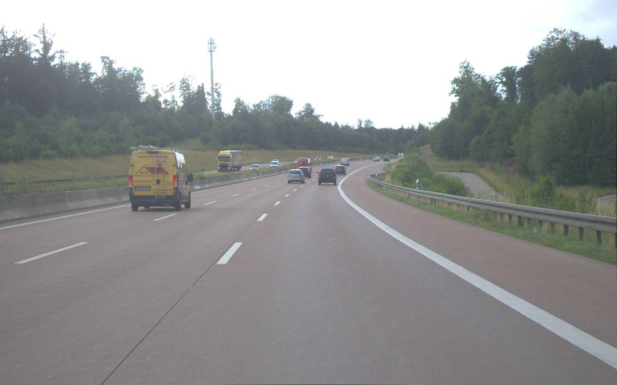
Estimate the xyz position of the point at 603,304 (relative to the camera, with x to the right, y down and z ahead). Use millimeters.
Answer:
(3556, 1385, 13158)

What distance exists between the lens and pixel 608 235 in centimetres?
2225

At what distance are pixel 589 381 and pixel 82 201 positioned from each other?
130 feet

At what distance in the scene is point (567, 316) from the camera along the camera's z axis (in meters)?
12.0

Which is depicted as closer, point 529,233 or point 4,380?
point 4,380

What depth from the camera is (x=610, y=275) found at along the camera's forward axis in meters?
17.1

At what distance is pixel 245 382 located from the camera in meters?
8.24

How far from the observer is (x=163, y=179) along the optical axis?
42.9 m

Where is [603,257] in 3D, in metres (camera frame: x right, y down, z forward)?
(5.50, 1.27, 20.38)

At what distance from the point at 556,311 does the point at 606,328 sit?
4.45ft

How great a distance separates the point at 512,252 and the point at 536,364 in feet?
43.9

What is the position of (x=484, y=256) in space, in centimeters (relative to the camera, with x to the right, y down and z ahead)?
(340, 128, 2100)

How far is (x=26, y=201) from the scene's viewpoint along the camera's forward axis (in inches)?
1479

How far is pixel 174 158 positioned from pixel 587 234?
858 inches

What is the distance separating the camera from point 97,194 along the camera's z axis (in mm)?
49576

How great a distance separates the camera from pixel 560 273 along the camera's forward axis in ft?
56.7

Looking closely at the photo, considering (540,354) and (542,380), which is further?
(540,354)

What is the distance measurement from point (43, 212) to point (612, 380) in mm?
32960

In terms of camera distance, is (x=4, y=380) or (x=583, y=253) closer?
(x=4, y=380)

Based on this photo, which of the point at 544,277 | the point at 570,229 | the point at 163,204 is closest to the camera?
the point at 544,277

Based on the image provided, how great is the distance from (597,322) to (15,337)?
5907 mm

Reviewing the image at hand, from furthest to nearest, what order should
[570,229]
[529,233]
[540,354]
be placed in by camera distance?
[529,233] > [570,229] > [540,354]

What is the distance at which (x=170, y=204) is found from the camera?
4393 centimetres
